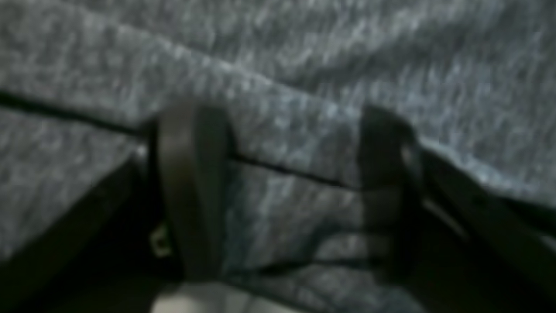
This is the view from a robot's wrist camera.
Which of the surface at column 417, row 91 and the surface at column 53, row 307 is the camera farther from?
the surface at column 417, row 91
